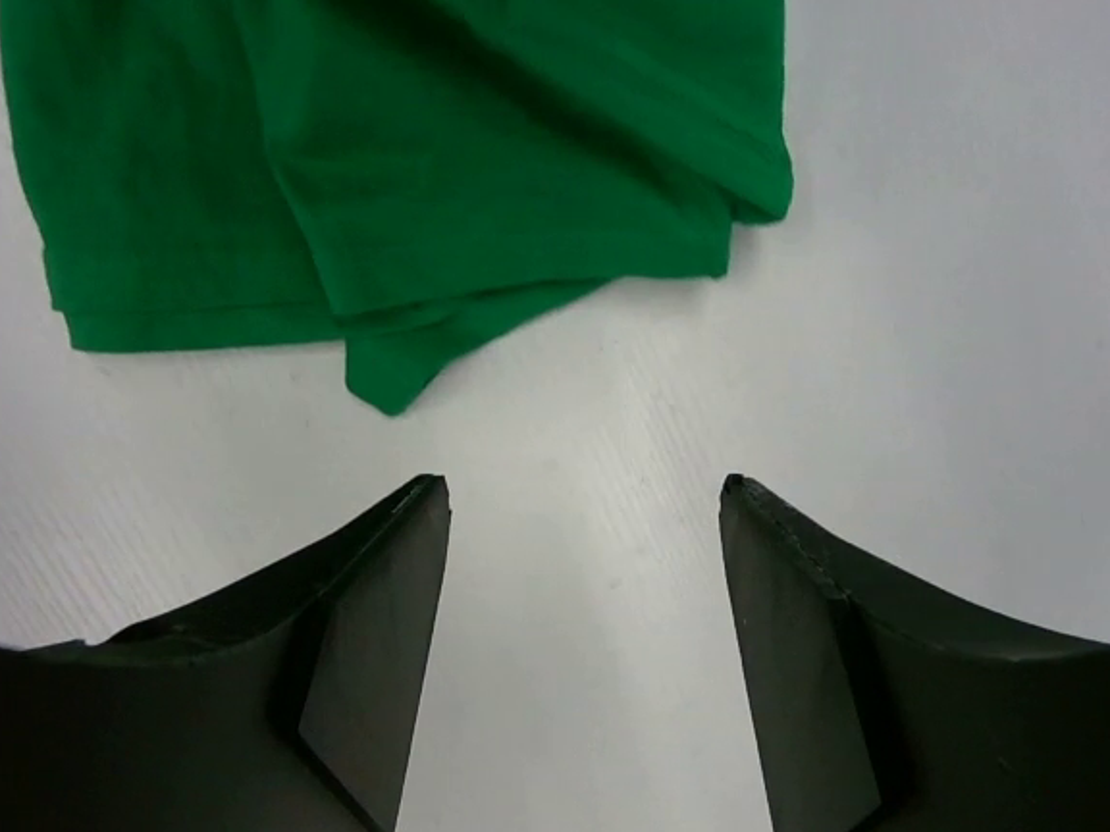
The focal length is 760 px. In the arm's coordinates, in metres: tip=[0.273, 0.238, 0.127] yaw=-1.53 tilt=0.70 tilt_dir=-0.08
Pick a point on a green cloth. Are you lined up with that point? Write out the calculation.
Green cloth: at (384, 139)
Spot straight below the gripper: (552, 389)
Gap right in the image ≈ -0.052 m
Gap up in the image ≈ 0.082 m
Image right, in the arm's axes = (cos(yaw), sin(yaw)) = (cos(-1.53), sin(-1.53)) = (0.041, -0.999)
Image up, in the arm's axes = (-sin(yaw), cos(yaw)) = (0.999, 0.041)
Move = gap right · image right + gap up · image up = -0.052 · (0.041, -0.999) + 0.082 · (0.999, 0.041) = (0.080, 0.055) m
New position = tip + move = (0.273, 0.238) + (0.080, 0.055) = (0.353, 0.293) m
Length of the move = √(0.080² + 0.055²) = 0.097 m
Lined up (within 0.02 m)? 0.097 ≥ 0.02, so no
